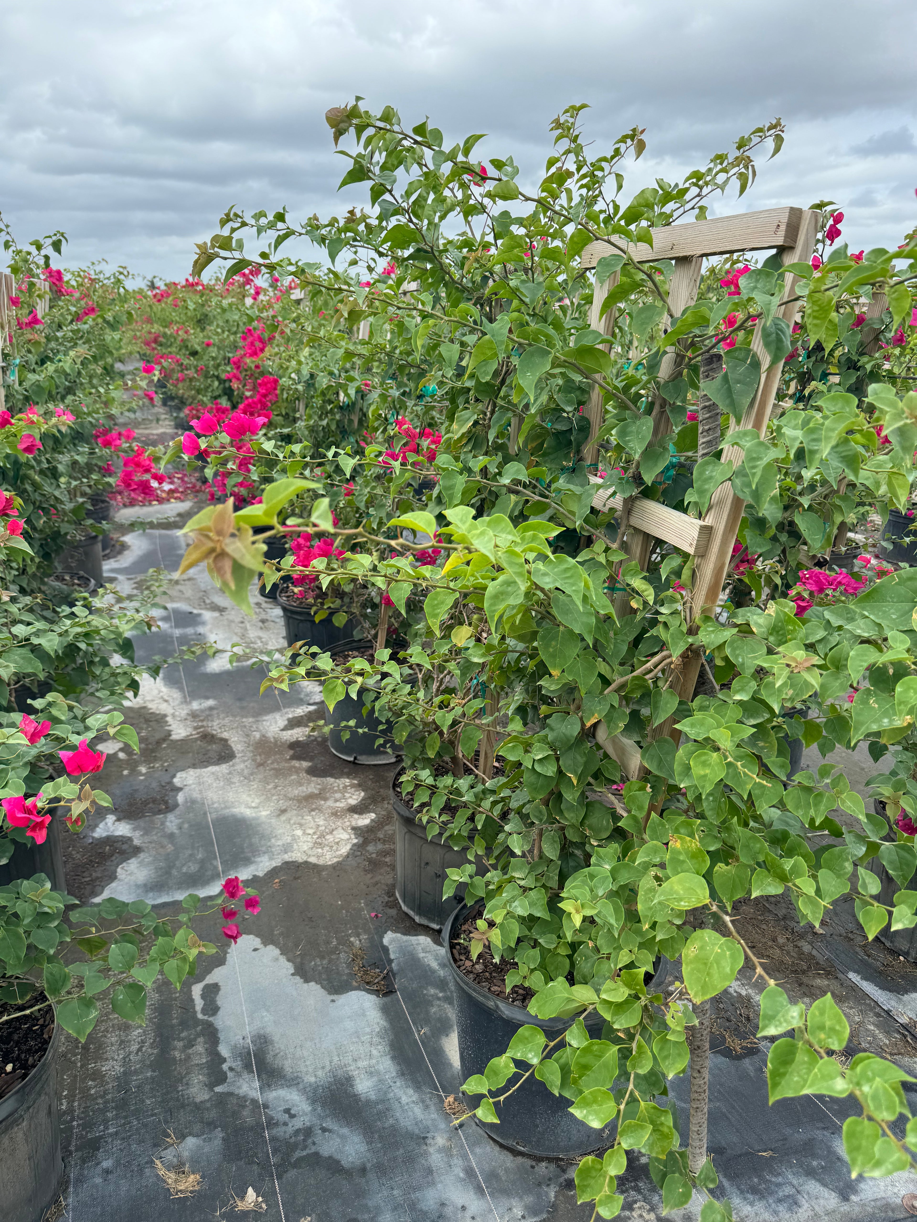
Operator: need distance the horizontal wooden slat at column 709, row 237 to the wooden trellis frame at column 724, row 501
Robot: About 0.45 metres.
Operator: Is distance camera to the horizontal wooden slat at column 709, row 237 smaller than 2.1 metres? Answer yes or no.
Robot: Yes.
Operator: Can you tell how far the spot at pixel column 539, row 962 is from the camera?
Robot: About 1.98 metres.
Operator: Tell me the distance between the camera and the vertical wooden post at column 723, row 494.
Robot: About 1.59 metres.
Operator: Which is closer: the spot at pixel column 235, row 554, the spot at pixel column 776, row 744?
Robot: The spot at pixel column 235, row 554.
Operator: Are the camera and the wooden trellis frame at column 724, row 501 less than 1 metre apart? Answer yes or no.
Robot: No.
